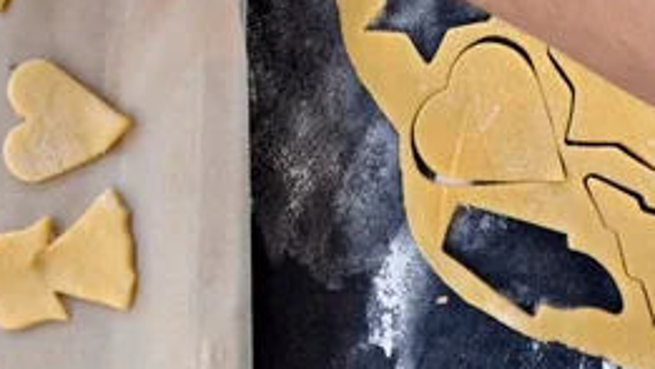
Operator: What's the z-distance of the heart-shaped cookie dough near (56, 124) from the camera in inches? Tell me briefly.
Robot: 33.8 in from the camera.
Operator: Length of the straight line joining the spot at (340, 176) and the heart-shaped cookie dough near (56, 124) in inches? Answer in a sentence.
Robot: My estimate is 4.8 in.
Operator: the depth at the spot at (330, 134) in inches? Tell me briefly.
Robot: Close to 34.3 in.
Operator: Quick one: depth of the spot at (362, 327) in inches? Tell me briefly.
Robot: 33.8 in from the camera.
